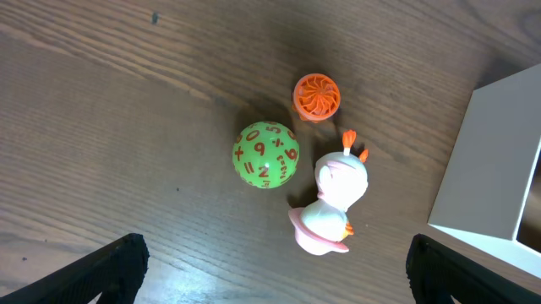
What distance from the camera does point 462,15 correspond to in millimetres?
363

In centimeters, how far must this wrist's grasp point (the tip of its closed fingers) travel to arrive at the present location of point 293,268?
22.3

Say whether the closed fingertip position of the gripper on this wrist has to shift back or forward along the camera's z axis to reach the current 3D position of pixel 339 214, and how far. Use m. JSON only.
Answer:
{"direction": "forward", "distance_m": 0.167}

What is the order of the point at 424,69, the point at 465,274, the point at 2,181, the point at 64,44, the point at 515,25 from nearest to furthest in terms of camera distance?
1. the point at 465,274
2. the point at 2,181
3. the point at 64,44
4. the point at 424,69
5. the point at 515,25

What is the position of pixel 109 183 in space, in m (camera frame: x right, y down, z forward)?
(-0.169, 0.033, 0.284)

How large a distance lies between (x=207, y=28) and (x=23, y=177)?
0.249 meters

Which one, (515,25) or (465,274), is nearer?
(465,274)

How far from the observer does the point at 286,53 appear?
1.069ft

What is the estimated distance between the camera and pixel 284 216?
302 mm

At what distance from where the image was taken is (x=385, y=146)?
0.327m

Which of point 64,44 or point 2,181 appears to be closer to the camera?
point 2,181

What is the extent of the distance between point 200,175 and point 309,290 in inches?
6.75

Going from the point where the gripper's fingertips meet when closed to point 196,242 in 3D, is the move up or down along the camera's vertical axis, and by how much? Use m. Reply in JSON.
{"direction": "down", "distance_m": 0.061}

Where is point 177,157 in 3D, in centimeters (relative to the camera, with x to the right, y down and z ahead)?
(-10.2, 0.6, 29.6)

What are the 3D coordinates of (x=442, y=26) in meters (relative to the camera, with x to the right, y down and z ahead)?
(0.224, -0.165, 0.357)

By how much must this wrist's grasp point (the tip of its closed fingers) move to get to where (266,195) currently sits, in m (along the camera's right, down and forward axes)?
(-0.005, 0.014, 0.207)

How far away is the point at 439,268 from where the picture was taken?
74 mm

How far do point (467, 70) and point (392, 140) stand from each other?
145 millimetres

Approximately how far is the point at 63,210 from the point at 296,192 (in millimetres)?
241

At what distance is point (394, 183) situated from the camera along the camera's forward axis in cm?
32.2

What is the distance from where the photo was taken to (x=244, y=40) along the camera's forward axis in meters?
0.322

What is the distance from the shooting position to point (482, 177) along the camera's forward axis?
0.276 m

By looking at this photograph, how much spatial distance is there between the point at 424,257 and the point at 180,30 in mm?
326

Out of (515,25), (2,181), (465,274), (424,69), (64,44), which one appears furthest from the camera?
(515,25)

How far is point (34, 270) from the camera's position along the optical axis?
26.6 centimetres

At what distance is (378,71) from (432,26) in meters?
0.103

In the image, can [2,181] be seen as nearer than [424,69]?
Yes
